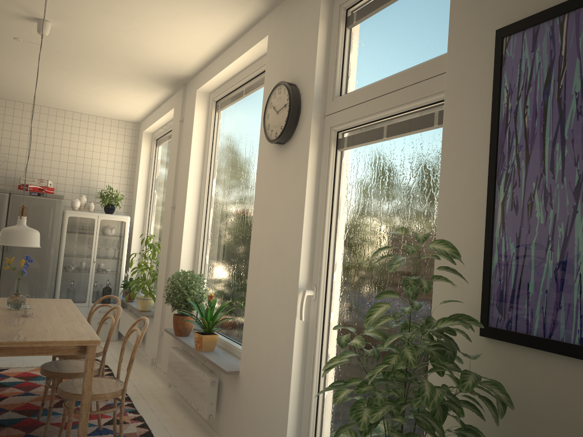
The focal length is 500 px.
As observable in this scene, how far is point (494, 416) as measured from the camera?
1305 millimetres

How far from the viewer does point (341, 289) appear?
2.53 metres

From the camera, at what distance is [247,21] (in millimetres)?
3553

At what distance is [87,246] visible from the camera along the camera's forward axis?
245 inches

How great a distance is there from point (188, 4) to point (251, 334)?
2.20 metres

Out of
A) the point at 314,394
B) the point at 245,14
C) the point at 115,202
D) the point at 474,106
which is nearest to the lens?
the point at 474,106

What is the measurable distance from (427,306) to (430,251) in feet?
0.71

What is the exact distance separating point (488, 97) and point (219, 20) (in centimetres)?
242

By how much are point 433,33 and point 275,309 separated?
1.66 m

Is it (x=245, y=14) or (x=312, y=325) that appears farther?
(x=245, y=14)

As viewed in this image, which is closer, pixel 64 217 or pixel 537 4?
pixel 537 4

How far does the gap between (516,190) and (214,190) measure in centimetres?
329

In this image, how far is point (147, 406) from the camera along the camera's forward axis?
4.00 metres

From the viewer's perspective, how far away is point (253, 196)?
377 cm

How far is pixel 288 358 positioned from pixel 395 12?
1.82m

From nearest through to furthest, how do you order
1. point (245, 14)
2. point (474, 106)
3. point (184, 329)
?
point (474, 106) < point (245, 14) < point (184, 329)

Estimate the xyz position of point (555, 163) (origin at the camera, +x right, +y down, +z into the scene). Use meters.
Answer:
(0.75, -0.15, 1.43)

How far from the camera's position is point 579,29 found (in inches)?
55.5

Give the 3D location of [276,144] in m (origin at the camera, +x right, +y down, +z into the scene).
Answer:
(-0.09, -0.43, 3.09)

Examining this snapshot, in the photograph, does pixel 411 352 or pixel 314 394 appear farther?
pixel 314 394

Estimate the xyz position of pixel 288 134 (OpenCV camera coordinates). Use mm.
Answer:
(-15, -461, 2903)

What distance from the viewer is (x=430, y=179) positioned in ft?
6.76

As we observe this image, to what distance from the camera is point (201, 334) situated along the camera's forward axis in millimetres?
3725
